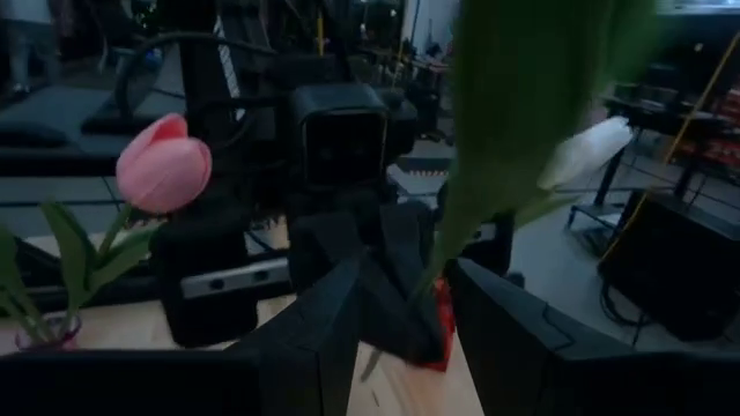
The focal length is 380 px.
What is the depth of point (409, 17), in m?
4.96
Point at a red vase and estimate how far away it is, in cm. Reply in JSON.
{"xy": [27, 342], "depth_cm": 24.5}
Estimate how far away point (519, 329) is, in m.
0.07
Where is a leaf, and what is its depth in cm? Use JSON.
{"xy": [75, 246], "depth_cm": 20.9}
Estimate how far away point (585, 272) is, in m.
2.30
